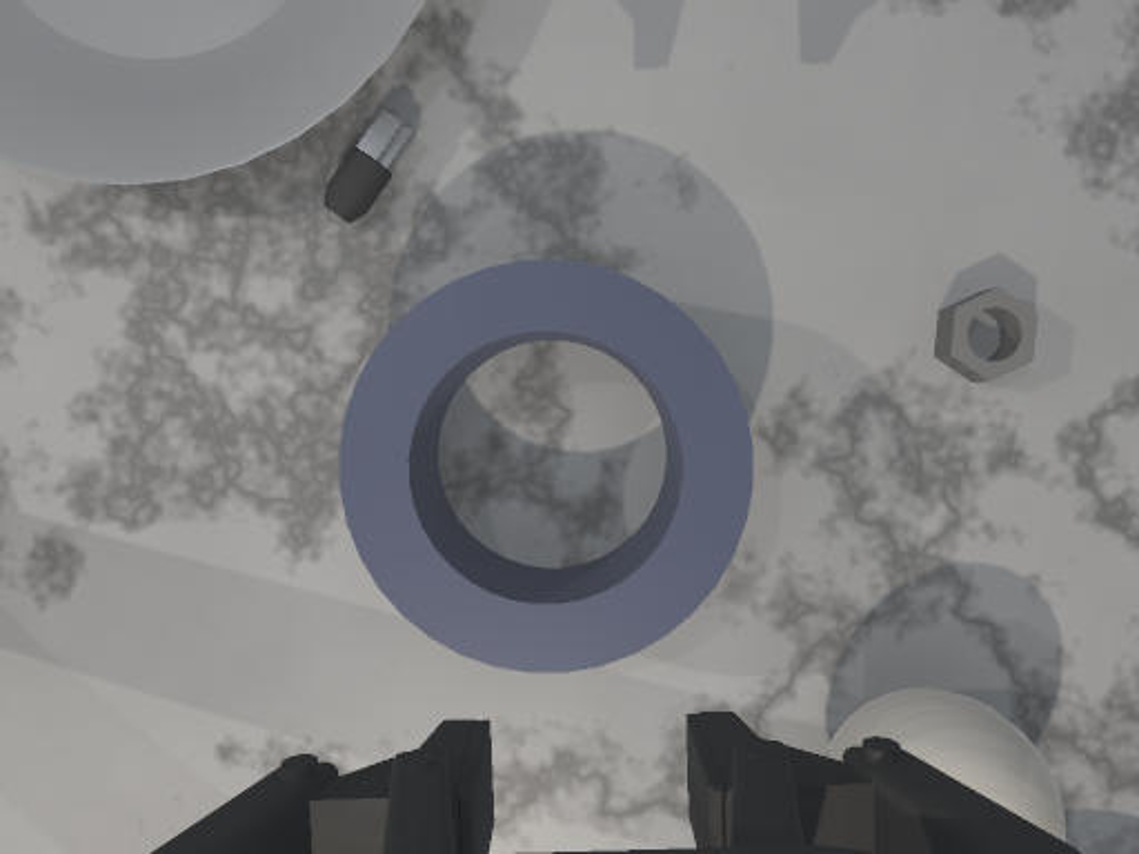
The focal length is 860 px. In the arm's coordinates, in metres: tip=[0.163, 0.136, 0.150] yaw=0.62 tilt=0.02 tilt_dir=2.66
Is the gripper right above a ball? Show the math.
Ball: pixel (962, 748)
Going straight down, the gripper lands at: (587, 556)
Offset right in the image: about 0.101 m
Offset up in the image: about -0.045 m
Image right, in the arm's axes = (cos(yaw), sin(yaw)) = (cos(0.62), sin(0.62)) = (0.814, 0.581)
Image up, in the arm's axes = (-sin(yaw), cos(yaw)) = (-0.581, 0.814)
Move = offset right * image right + offset up * image up = 0.101 * (0.814, 0.581) + (-0.045) * (-0.581, 0.814) = (0.108, 0.022) m
Goal = tip + move = (0.163, 0.136) + (0.108, 0.022) = (0.271, 0.158) m
Length of the move = sqrt(0.108^2 + 0.022^2) = 0.110 m
Lined up (within 0.02 m)? 0.110 >= 0.02, so no
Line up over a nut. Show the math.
Nut: pixel (1011, 334)
Going straight down, the gripper lands at: (587, 556)
Offset right in the image: about 0.138 m
Offset up in the image: about 0.069 m
Image right, in the arm's axes = (cos(yaw), sin(yaw)) = (cos(0.62), sin(0.62)) = (0.814, 0.581)
Image up, in the arm's axes = (-sin(yaw), cos(yaw)) = (-0.581, 0.814)
Move = offset right * image right + offset up * image up = 0.138 * (0.814, 0.581) + 0.069 * (-0.581, 0.814) = (0.072, 0.136) m
Goal = tip + move = (0.163, 0.136) + (0.072, 0.136) = (0.235, 0.272) m
Length of the move = sqrt(0.072^2 + 0.136^2) = 0.154 m
Already lined up (within 0.02 m)? 0.154 >= 0.02, so no
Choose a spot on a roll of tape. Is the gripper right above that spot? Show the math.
Roll of tape: pixel (488, 583)
Going straight down, the gripper lands at: (587, 556)
Offset right in the image: about -0.028 m
Offset up in the image: about 0.002 m
Image right, in the arm's axes = (cos(yaw), sin(yaw)) = (cos(0.62), sin(0.62)) = (0.814, 0.581)
Image up, in the arm's axes = (-sin(yaw), cos(yaw)) = (-0.581, 0.814)
Move = offset right * image right + offset up * image up = -0.028 * (0.814, 0.581) + 0.002 * (-0.581, 0.814) = (-0.024, -0.015) m
Goal = tip + move = (0.163, 0.136) + (-0.024, -0.015) = (0.139, 0.121) m
Length of the move = sqrt((-0.024)^2 + (-0.015)^2) = 0.028 m
Lined up (within 0.02 m)? 0.028 >= 0.02, so no
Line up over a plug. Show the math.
Plug: pixel (368, 167)
Going straight down, the gripper lands at: (587, 556)
Offset right in the image: about -0.064 m
Offset up in the image: about 0.127 m
Image right, in the arm's axes = (cos(yaw), sin(yaw)) = (cos(0.62), sin(0.62)) = (0.814, 0.581)
Image up, in the arm's axes = (-sin(yaw), cos(yaw)) = (-0.581, 0.814)
Move = offset right * image right + offset up * image up = -0.064 * (0.814, 0.581) + 0.127 * (-0.581, 0.814) = (-0.126, 0.066) m
Goal = tip + move = (0.163, 0.136) + (-0.126, 0.066) = (0.037, 0.202) m
Length of the move = sqrt((-0.126)^2 + 0.066^2) = 0.142 m
Already lined up (within 0.02 m)? 0.142 >= 0.02, so no
